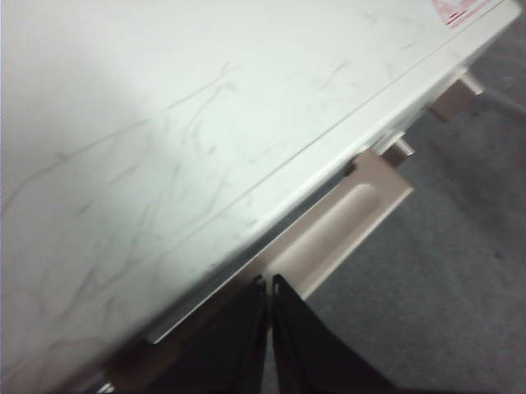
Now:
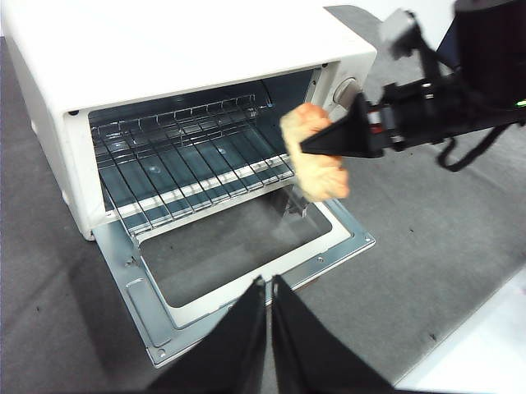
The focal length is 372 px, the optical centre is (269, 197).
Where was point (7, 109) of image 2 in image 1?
out of view
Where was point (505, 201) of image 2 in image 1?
out of view
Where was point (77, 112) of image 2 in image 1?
out of view
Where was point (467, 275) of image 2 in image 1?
out of view
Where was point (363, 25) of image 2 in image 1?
out of view
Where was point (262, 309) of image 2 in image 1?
on the gripper
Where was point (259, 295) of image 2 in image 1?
on the gripper
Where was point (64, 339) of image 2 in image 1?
out of view
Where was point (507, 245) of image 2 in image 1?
out of view
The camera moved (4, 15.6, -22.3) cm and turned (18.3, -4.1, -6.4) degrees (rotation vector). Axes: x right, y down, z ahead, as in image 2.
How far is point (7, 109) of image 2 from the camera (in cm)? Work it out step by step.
Same point in image 1: out of view, so can't triangulate
Depth by eye: about 53.2 cm
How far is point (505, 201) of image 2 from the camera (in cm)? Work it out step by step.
Same point in image 1: out of view, so can't triangulate
Depth by eye: about 64.5 cm
